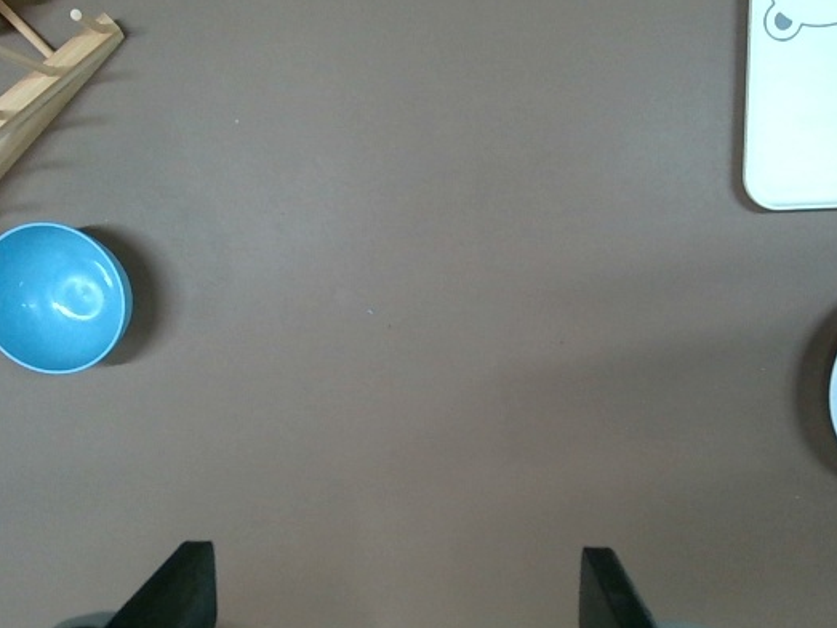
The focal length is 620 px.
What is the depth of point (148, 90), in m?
0.57
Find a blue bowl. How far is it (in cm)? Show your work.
Position in the image: (52, 287)
Edges: (8, 354), (93, 240)
Size in pixels = √((93 - 8)² + (354 - 240)²) = 142 px
Physical size ≈ 13.2 cm
Distance = focal length · physical size / size in pixels = 620 · 13.2 / 142 = 57.6 cm
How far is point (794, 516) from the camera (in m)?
0.64
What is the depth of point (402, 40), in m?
0.57
